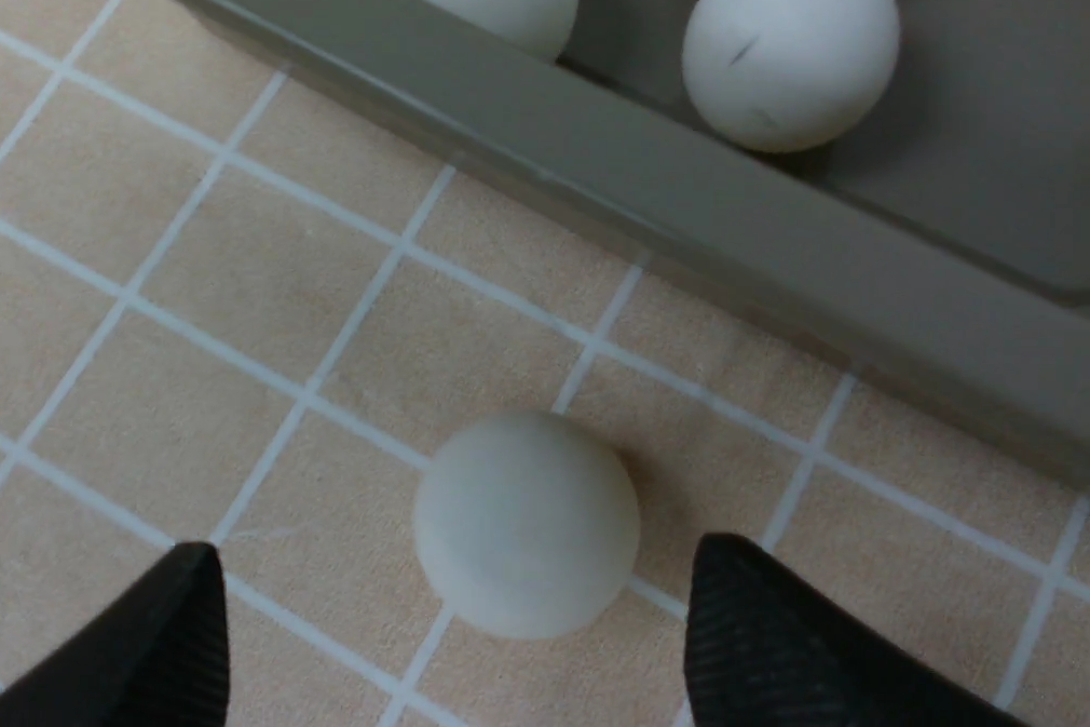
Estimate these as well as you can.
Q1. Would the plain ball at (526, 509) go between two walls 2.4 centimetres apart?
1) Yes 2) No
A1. 2)

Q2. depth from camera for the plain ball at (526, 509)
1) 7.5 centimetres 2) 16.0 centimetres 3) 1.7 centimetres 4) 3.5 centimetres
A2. 2)

